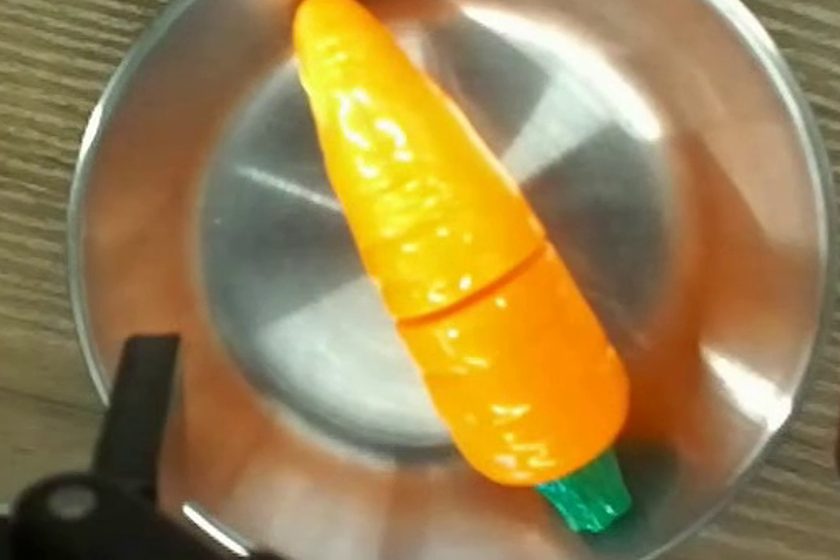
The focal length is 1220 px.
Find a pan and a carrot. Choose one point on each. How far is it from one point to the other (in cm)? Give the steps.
Pan: at (742, 196), depth ≈ 22.4 cm
Carrot: at (459, 253), depth ≈ 21.3 cm
Difference across the image ≈ 5.4 cm
Depth difference = 22.4 - 21.3 = 1.1 cm
Distance = √(difference across the image² + depth difference²) = √(5.4² + 1.1²) = 5.5 cm
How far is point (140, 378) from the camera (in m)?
0.14
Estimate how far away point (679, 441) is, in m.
0.23
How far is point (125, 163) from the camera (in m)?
0.23
